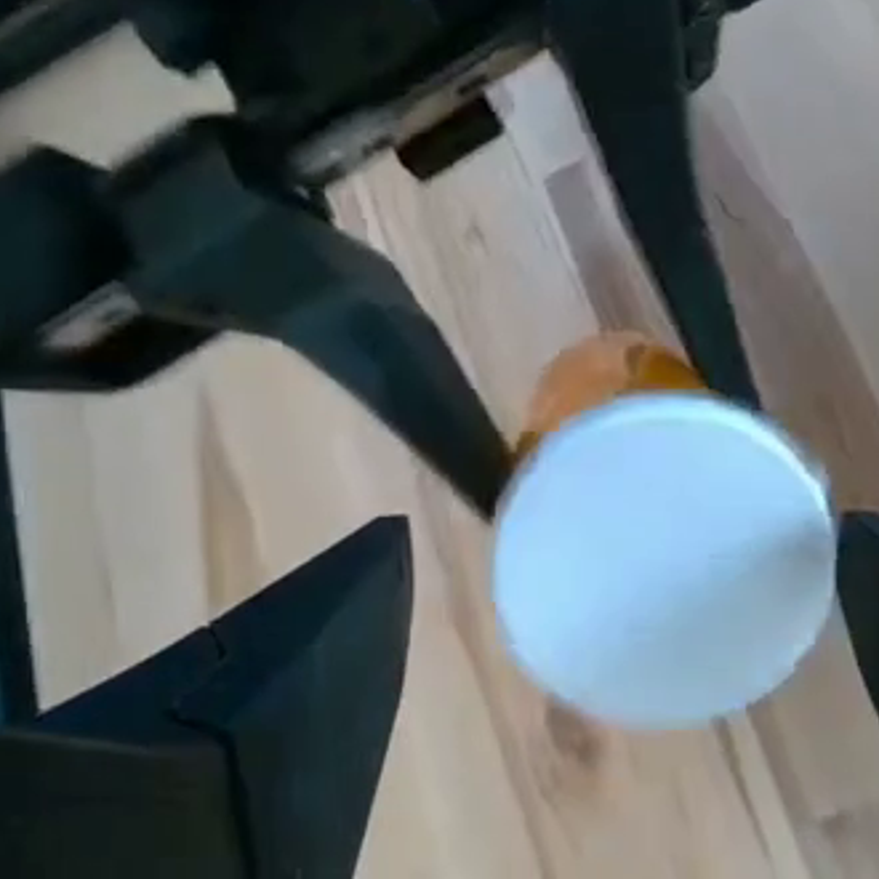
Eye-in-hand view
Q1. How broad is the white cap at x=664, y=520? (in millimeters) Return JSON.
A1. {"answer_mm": 40}

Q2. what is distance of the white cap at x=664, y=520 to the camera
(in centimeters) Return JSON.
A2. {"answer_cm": 10.2}

